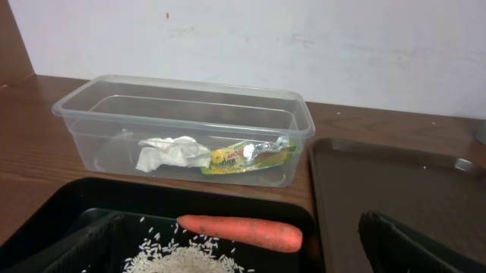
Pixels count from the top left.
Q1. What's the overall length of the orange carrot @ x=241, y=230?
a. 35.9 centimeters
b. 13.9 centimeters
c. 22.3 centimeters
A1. b.

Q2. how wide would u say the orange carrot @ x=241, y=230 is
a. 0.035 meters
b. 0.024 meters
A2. b.

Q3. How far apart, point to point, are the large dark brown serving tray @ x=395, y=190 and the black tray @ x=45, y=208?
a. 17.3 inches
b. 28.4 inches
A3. a.

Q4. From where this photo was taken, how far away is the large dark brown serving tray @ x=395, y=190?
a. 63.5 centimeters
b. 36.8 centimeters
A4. b.

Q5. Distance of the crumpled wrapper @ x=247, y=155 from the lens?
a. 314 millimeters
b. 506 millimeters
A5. a.

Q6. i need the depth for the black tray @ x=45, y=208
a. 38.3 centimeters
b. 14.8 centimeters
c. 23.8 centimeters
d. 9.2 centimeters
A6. c.

